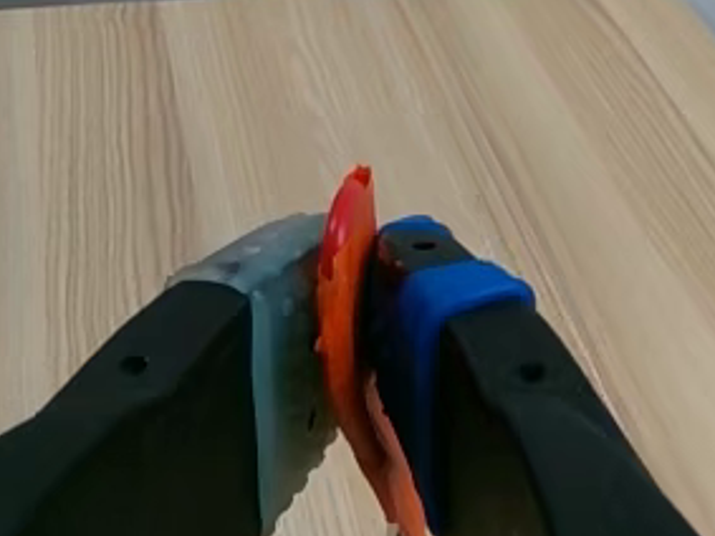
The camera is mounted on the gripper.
Question: What's the length of the vector from point [109, 456] to point [26, 18]?
[A] 0.651 m
[B] 0.973 m
Answer: A

Question: From this vantage point, how far off is point [122, 145]?
[A] 0.275 m
[B] 0.060 m
[C] 0.129 m
[D] 0.588 m
Answer: D

Question: Point [109, 456] vs point [552, 49]: is the first one farther from the camera?
[A] No
[B] Yes
Answer: A

Question: Tell me how far into the scene point [6, 115] sits, measured from the camera.
[A] 2.303 m
[B] 0.600 m
[C] 1.175 m
Answer: B

Question: Hey, which is nearer the camera, point [322, 506] or point [208, 203]?
[A] point [208, 203]
[B] point [322, 506]
Answer: B

Question: Less than 0.5 m between the lens and point [26, 18]?
[A] No
[B] Yes
Answer: A

Question: What distance is there between point [6, 115] and point [122, 145]?
[A] 0.116 m
[B] 0.047 m
[C] 0.074 m
[D] 0.183 m
Answer: C

